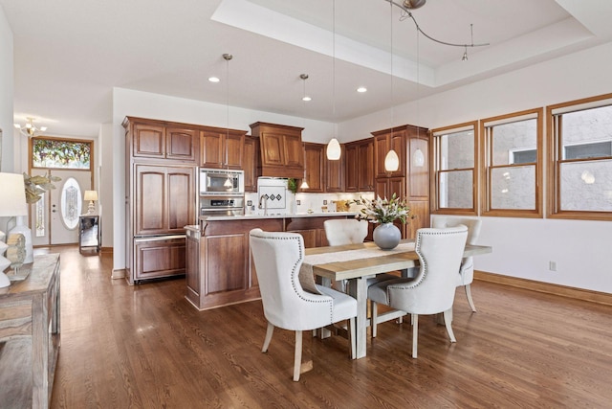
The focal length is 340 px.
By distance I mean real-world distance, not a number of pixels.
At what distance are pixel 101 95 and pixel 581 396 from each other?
6.82 meters

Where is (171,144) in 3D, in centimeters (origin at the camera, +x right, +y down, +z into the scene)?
(-207, -93, 519)

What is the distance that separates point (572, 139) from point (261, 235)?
14.2 feet

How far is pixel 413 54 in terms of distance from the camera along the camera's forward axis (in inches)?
186

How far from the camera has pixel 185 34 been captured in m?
3.54

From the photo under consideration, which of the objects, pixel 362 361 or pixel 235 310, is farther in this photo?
pixel 235 310

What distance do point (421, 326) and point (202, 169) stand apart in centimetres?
398

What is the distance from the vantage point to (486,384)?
7.14ft

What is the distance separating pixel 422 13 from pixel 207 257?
354cm

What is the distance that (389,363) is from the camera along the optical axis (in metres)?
2.48

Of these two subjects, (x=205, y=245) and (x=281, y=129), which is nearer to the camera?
(x=205, y=245)

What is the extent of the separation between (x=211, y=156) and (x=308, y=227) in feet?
7.20

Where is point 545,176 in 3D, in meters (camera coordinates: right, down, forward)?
(3.11, -0.36, 4.38)

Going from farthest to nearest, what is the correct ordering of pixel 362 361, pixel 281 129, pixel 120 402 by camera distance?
pixel 281 129, pixel 362 361, pixel 120 402

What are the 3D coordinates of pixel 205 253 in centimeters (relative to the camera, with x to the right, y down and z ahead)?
(-111, 54, 370)

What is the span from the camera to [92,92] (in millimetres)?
5410

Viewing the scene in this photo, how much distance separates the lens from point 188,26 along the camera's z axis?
339 cm

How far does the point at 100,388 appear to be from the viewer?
2.17 m

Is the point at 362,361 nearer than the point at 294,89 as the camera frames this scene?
Yes

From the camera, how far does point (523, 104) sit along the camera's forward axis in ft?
15.0

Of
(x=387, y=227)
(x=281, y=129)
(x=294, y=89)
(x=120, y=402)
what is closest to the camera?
(x=120, y=402)

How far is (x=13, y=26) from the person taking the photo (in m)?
3.33

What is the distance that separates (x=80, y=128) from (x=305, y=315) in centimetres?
857
